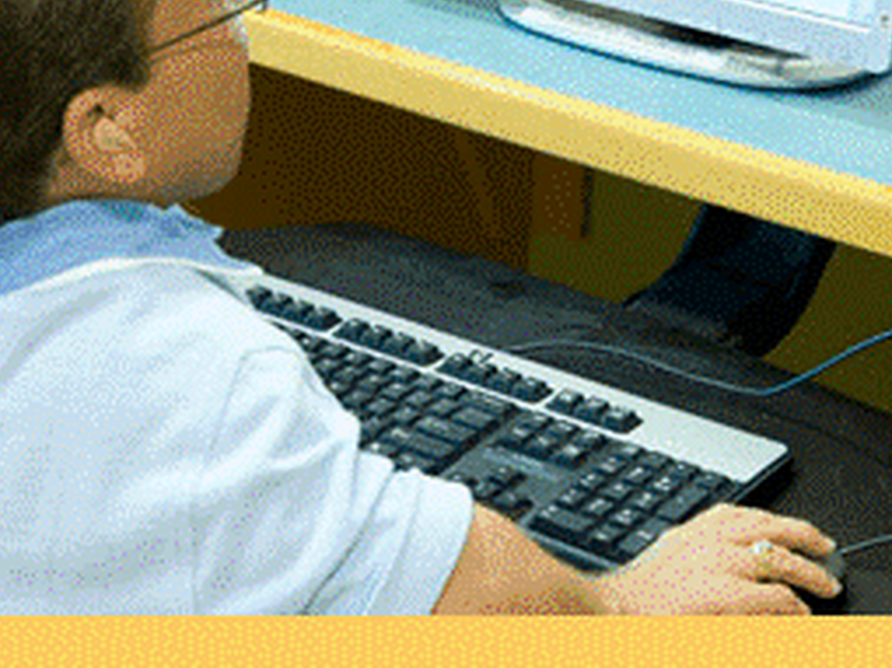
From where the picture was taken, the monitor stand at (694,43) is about 2.29 m away.
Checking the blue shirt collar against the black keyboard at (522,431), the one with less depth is the blue shirt collar.
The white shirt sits 1.64 m from the camera.
